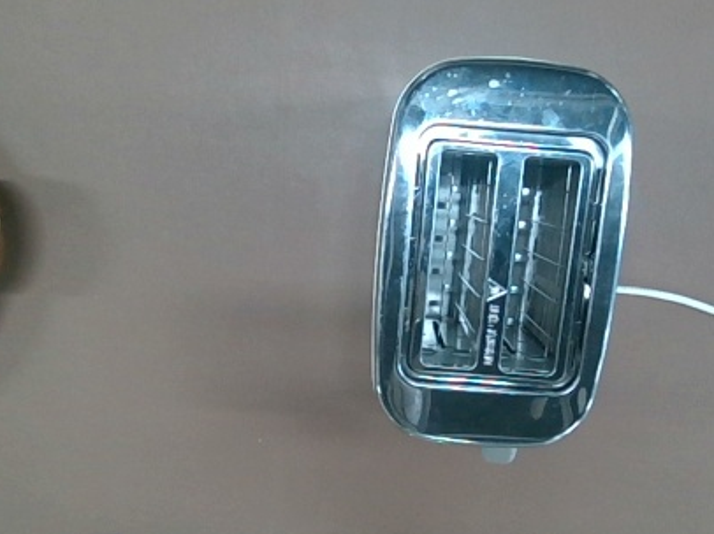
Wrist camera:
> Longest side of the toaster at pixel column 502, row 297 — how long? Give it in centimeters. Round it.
25 cm
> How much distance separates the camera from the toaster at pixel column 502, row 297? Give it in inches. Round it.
17 in
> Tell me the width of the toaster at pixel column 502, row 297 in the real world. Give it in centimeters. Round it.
16 cm
